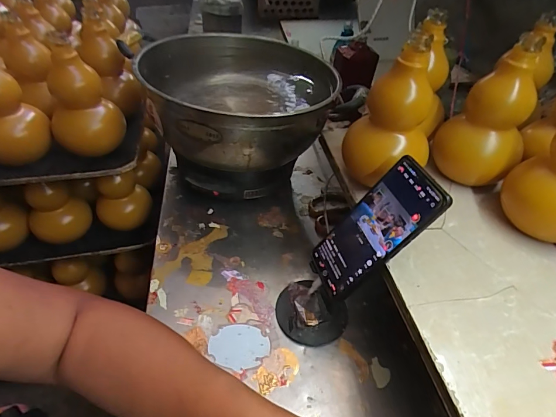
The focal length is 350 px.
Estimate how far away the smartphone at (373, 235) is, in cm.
37.7
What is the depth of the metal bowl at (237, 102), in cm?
57.7
